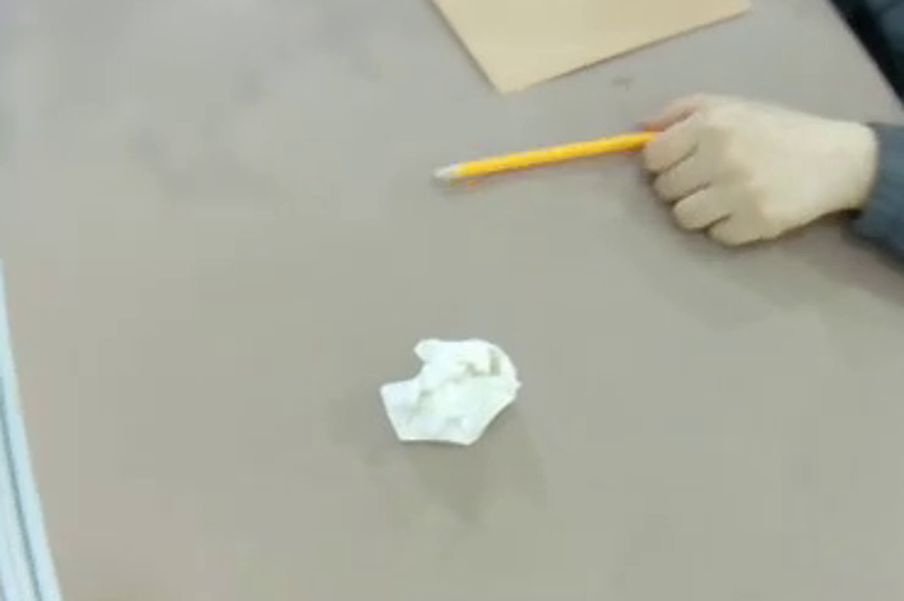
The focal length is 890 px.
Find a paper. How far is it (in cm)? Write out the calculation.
Pixel: (467, 382)
Edges: (382, 392), (516, 392)
Size in pixels = 516 - 382 = 134 px
True size ≈ 6.5 cm
Distance from the camera = focal length × true size / size in pixels = 890 × 6.5 / 134 = 43.2 cm
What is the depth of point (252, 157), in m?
0.498
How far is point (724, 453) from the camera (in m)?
0.464
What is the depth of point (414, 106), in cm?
52.3
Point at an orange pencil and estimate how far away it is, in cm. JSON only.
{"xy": [631, 142], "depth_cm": 51.8}
